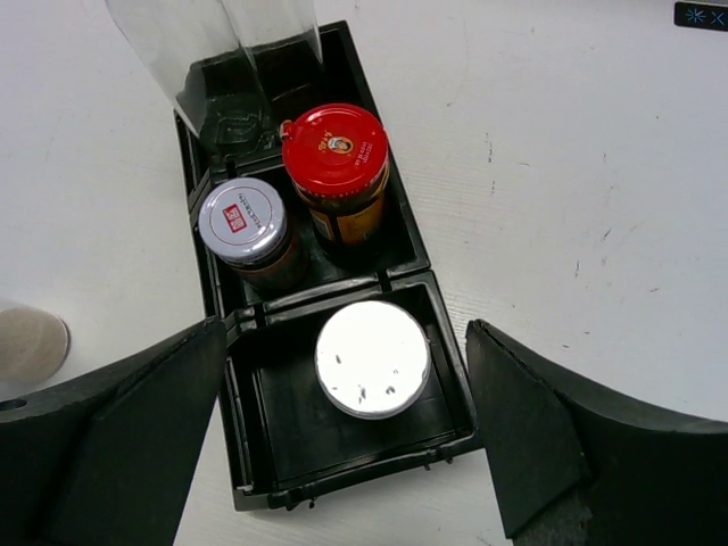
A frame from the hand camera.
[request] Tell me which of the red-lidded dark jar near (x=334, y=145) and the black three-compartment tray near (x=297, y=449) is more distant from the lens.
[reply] the black three-compartment tray
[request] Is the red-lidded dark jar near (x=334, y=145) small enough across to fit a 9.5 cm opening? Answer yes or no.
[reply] yes
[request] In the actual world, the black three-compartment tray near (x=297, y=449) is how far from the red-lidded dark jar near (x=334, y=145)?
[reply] about 231 mm
